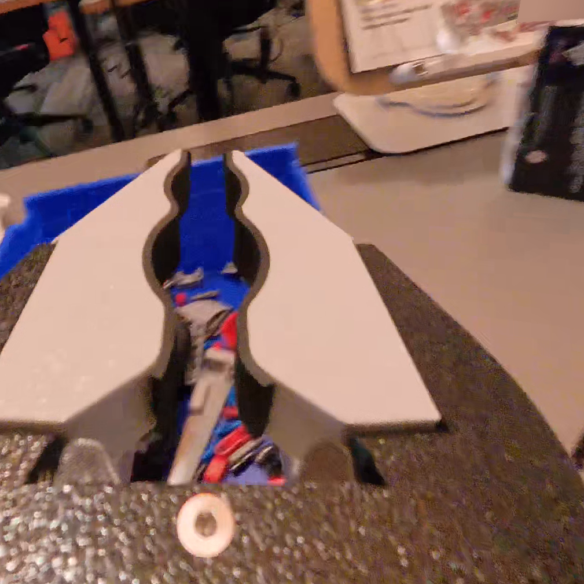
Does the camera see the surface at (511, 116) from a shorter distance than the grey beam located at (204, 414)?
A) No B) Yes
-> A
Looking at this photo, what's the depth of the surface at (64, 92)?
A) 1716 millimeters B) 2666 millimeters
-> B
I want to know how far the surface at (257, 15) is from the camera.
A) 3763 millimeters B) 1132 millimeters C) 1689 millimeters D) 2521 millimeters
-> C
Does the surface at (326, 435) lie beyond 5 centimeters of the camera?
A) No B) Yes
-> B
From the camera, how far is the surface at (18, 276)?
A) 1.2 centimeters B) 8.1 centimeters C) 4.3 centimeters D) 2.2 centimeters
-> B
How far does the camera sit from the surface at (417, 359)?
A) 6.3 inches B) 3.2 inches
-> B
